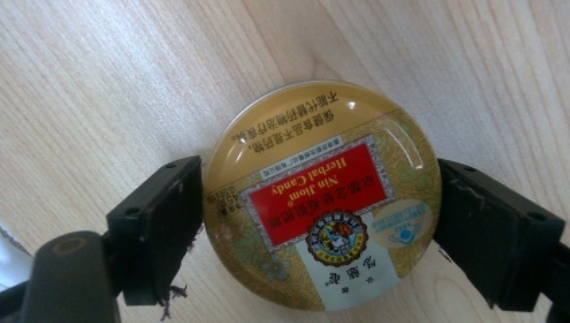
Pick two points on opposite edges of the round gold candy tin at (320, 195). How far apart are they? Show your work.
Physical size ≈ 6.1 cm
Edge pixels: (205, 195), (440, 195)
Apparent size = 440 − 205 = 235 px
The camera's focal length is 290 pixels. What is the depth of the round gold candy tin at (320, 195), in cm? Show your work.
Depth = focal length × physical size / apparent size = 290 × 6.1 / 235 = 7.5 cm
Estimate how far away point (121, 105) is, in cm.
10.0
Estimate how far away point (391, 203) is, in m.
0.083
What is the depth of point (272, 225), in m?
0.077
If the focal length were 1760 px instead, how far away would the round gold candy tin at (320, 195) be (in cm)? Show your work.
Depth = focal length × physical size / apparent size = 1760 × 6.1 / 235 = 45.7 cm
